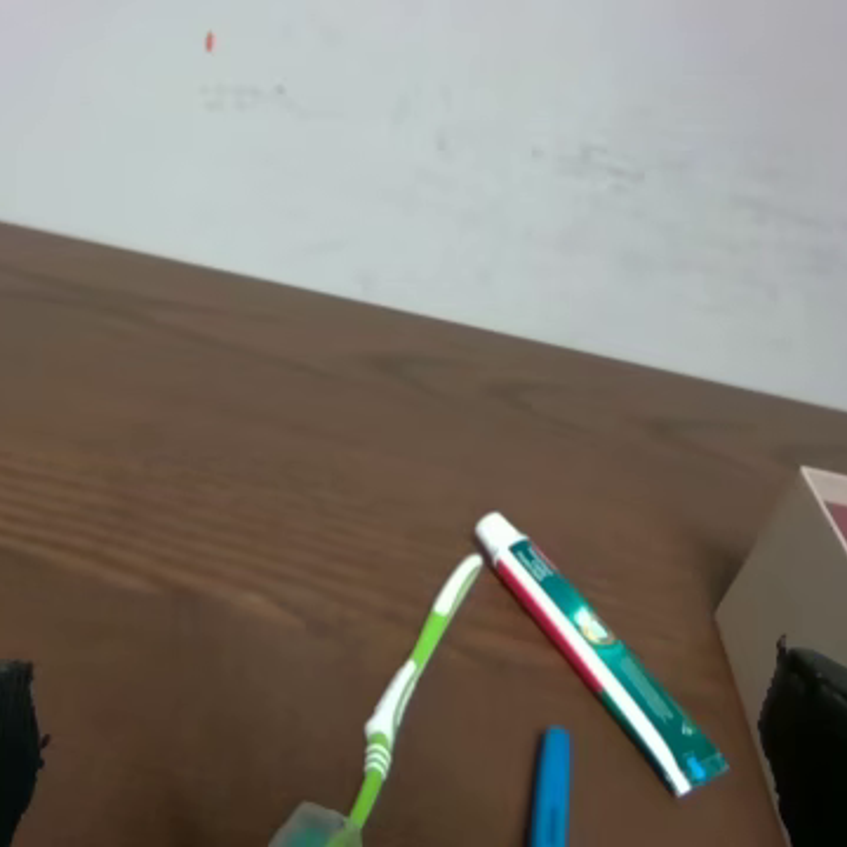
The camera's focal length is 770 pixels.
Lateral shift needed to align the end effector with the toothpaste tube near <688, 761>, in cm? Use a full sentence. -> The lateral offset of the toothpaste tube near <688, 761> from the gripper fingertips is 11.5 cm to the right.
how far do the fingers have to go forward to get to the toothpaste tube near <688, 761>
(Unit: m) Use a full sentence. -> The toothpaste tube near <688, 761> lies ahead of the gripper tips, along the gripper axis, by 0.133 m.
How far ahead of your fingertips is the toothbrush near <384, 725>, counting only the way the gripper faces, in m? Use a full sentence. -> To be level with the toothbrush near <384, 725>, the gripper must still advance 0.130 m.
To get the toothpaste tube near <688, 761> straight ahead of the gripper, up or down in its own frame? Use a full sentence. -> To aim directly at the toothpaste tube near <688, 761>, the end effector must shift, in its own frame, down.
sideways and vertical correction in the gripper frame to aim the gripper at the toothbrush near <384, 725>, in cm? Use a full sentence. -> In the gripper's frame, pointing the fingers straight at the toothbrush near <384, 725> calls for a shift of 0.1 cm to the left and 14.8 cm down.
